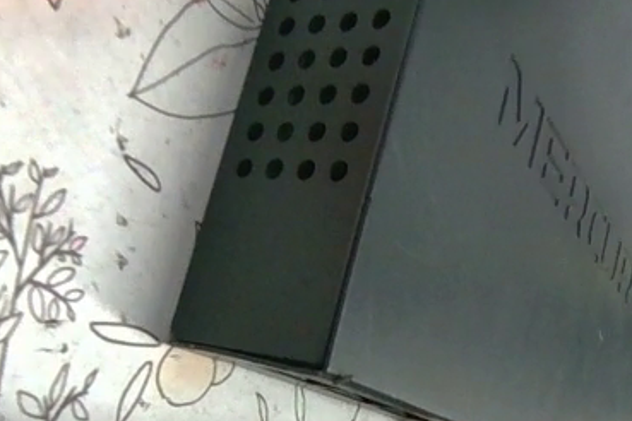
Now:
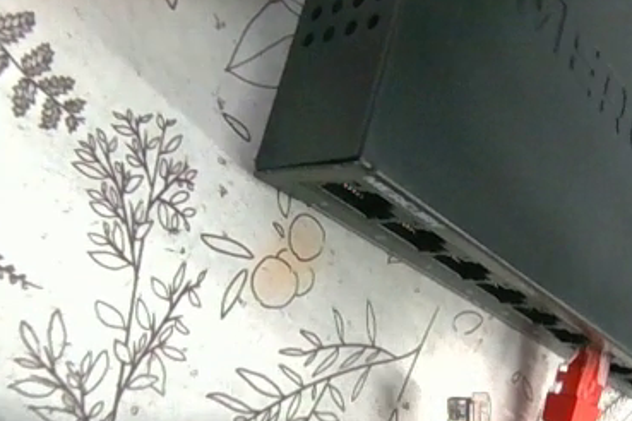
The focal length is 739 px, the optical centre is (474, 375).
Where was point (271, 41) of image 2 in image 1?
[193, 55]
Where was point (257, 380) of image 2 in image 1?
out of view
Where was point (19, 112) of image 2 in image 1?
out of view
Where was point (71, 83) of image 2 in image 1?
out of view
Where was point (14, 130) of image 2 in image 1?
out of view
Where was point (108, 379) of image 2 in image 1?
out of view
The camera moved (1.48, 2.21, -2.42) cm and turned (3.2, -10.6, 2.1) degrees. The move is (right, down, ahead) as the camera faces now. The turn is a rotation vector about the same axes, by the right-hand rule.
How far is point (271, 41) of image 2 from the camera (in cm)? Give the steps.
Same point in image 1: (193, 55)
Lens distortion: small
With the camera's turn undone = (193, 55) rotated by (-3.2, 10.6, -2.1) degrees = (335, 125)
Shift in y = 125 - 41 = 84 px
Pixels from centre = 125 - 375 = -250 px
Depth = (focal length × move down - pixels from centre × move ahead) / shift = (739 × 2.21 - (-250) × (-2.42)) / 84 = (1633.19 - 605) / 84 = 1028.19 / 84 = 12.2 cm
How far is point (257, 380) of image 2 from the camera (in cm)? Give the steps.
Same point in image 1: out of view, so can't triangulate
Depth by eye ≈ 12.4 cm
